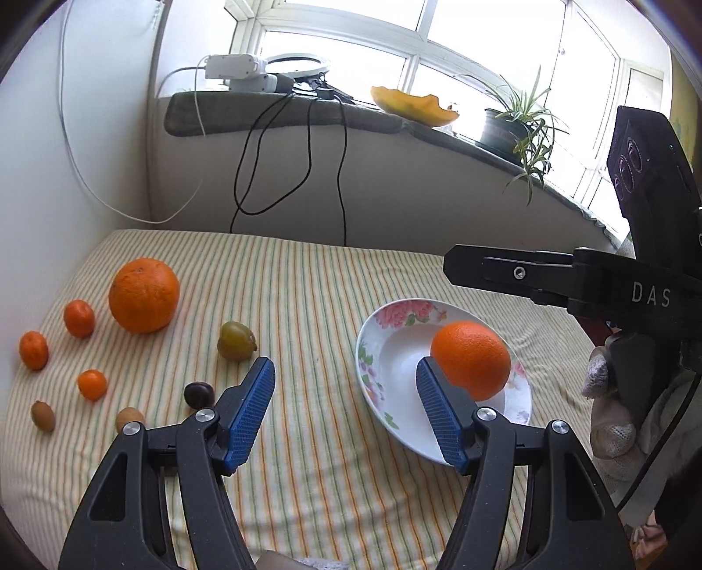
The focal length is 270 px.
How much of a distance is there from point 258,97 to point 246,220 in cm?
22.6

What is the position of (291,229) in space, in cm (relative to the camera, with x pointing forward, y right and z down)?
(49.9, -10.4, -11.7)

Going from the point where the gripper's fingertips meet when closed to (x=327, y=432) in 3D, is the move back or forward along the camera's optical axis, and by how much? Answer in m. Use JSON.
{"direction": "forward", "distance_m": 0.049}

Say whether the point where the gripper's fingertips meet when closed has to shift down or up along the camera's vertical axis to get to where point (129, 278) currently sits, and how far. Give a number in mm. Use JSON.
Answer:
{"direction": "up", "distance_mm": 46}

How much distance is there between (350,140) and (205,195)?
27.2 centimetres

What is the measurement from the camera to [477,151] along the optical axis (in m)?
0.45

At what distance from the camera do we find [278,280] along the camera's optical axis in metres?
0.30

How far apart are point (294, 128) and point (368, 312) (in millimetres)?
321

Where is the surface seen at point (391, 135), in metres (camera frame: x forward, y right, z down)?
(0.415, 0.079, -0.274)

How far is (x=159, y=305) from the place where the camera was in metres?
0.19

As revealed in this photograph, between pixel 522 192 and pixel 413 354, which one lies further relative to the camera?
pixel 522 192

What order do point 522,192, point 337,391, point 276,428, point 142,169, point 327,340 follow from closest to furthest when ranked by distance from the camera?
1. point 276,428
2. point 337,391
3. point 327,340
4. point 142,169
5. point 522,192

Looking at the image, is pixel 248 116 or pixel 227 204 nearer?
pixel 248 116

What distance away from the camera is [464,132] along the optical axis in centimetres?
108.1

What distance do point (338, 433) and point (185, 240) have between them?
300 millimetres

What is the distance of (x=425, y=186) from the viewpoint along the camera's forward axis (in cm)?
48.7

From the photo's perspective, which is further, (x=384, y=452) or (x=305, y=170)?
(x=305, y=170)

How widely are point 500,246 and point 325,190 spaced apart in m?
0.47

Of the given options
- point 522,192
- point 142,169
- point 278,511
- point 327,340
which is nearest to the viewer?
point 278,511

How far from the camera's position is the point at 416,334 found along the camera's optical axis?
0.26 m

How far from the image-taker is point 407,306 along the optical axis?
0.882 feet

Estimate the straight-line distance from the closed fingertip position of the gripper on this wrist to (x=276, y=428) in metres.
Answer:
0.09

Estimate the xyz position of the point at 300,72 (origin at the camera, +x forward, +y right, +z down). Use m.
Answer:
(0.558, -0.125, -0.605)

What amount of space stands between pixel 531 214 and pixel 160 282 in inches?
30.36

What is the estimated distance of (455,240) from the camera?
583 millimetres

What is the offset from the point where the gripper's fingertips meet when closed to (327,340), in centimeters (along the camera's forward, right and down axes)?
(12.0, -1.8, 1.2)

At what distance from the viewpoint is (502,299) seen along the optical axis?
38.0 centimetres
